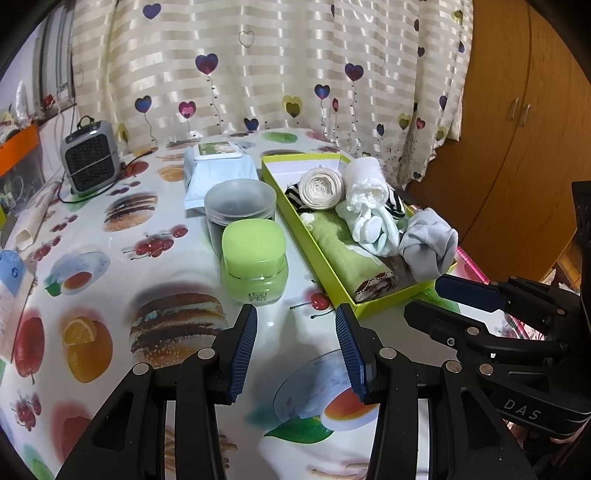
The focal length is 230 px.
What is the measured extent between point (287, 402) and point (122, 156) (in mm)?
668

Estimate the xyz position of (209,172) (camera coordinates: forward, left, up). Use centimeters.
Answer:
(24.4, 10.0, 9.2)

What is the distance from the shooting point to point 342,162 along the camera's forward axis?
38.6 centimetres

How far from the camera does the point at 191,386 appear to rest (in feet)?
0.20

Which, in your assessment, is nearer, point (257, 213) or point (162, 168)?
point (257, 213)

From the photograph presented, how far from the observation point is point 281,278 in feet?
0.58

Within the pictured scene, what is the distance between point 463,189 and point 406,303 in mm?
866

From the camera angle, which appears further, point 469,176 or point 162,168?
point 469,176

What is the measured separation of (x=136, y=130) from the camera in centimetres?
42.7

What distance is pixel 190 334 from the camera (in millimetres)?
166

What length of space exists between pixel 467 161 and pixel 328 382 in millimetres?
989

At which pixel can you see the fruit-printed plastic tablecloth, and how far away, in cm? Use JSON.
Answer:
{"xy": [110, 259], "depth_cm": 20.6}

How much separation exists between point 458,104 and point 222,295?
105.5cm

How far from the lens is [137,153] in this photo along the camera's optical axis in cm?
43.7

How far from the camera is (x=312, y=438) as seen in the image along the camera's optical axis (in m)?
0.12

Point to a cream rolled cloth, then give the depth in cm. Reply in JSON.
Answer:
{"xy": [320, 188], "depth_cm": 22.3}

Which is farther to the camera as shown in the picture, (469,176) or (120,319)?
(469,176)

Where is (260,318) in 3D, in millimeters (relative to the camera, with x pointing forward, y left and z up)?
(186, 29, -58)

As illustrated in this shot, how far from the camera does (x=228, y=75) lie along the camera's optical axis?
45.9 centimetres
